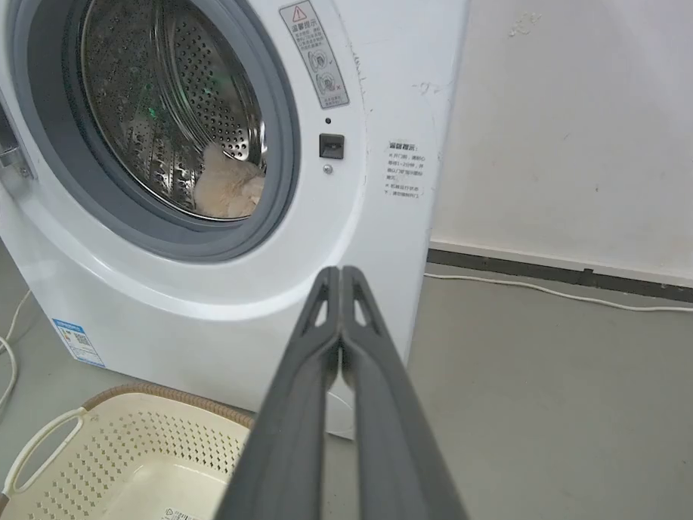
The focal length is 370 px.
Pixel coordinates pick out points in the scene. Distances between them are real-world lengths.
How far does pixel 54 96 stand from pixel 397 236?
1.430 ft

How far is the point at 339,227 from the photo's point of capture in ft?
1.227

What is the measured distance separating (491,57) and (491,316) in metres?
0.532

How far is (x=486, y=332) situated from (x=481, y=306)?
7.7cm

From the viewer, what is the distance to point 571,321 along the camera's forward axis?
0.821 metres

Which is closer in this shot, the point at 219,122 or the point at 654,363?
the point at 219,122

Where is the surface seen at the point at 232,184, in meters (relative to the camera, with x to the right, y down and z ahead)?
(-0.176, -0.116, 0.561)

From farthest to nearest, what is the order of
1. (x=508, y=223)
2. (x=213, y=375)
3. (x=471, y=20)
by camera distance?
(x=508, y=223) > (x=471, y=20) > (x=213, y=375)

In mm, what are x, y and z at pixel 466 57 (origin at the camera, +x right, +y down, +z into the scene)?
(235, -397, 723)

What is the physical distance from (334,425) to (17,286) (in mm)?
888

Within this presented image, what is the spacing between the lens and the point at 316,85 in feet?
1.002

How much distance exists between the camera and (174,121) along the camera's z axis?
55.2 centimetres

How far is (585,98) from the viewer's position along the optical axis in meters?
0.706

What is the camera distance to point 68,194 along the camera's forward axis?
1.498ft

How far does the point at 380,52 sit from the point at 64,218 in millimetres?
475

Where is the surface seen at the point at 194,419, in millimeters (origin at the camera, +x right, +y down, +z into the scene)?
(-209, 219, 497)

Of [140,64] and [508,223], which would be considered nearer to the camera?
[140,64]

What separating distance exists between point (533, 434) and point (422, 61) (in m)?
0.614

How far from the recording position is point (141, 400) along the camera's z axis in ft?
1.644

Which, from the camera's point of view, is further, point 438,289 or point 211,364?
point 438,289

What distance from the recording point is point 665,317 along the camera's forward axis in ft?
2.716

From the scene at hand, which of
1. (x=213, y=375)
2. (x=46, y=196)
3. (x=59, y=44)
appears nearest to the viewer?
(x=59, y=44)

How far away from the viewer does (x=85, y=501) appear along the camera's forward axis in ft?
1.550
